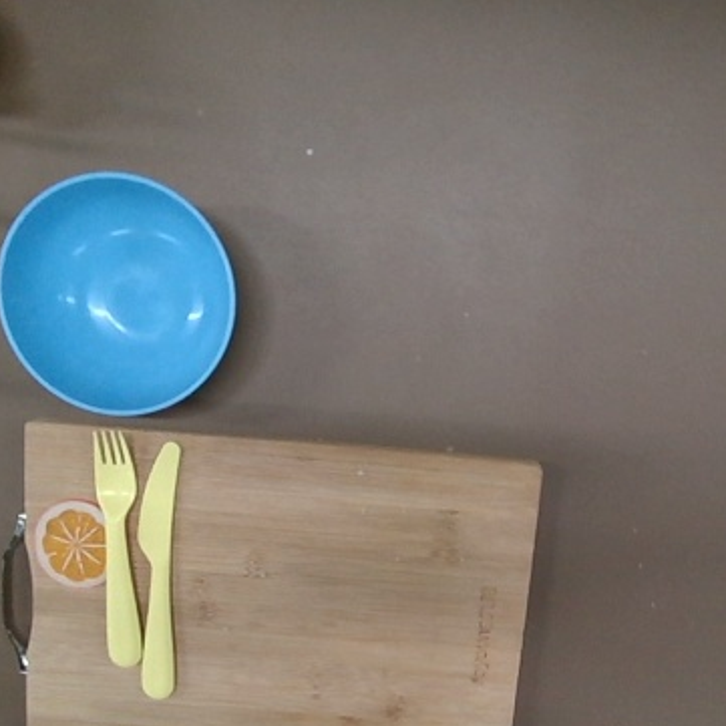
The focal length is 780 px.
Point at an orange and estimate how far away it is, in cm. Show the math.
Position in the image: (73, 527)
Endpoints: (70, 501), (70, 586)
Apparent size = 586 - 501 = 85 px
Physical size: about 5.6 cm
Distance = focal length * physical size / apparent size = 780 * 5.6 / 85 = 51.4 cm
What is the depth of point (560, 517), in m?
0.517
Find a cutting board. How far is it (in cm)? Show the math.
Position in the image: (354, 578)
Endpoints: (32, 592), (522, 629)
Apparent size = sqrt((522 - 32)^2 + (629 - 592)^2) = 491 px
Physical size: about 32.3 cm
Distance = focal length * physical size / apparent size = 780 * 32.3 / 491 = 51.3 cm
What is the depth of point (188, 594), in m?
0.510
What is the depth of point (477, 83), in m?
0.469
